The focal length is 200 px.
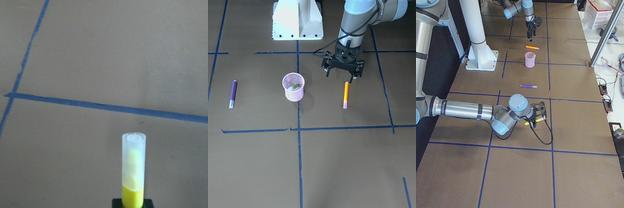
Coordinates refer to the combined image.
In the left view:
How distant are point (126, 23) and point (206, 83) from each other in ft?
0.596

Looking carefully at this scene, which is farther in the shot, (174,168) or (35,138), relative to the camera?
(35,138)

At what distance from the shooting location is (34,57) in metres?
0.399

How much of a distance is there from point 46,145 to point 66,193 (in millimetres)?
81

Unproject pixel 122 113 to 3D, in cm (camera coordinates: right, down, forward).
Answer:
(2.9, 1.5, 31.9)

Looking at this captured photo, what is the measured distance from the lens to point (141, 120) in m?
0.308

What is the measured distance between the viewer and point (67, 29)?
1.324 feet

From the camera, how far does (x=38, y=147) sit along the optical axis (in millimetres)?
333

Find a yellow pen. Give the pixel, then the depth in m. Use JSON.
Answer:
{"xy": [133, 169], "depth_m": 0.131}

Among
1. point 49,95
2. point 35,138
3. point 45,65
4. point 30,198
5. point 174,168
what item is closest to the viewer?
point 174,168

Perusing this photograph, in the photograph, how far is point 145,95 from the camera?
0.320 metres

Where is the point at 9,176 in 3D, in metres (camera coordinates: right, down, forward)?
(-0.150, 0.116, 0.327)

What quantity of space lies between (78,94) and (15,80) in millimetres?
134

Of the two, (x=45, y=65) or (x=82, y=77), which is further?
(x=45, y=65)

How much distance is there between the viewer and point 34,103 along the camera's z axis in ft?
1.192

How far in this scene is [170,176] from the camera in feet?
0.894

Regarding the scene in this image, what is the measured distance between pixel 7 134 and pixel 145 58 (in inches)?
10.66

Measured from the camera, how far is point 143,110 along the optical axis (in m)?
0.312
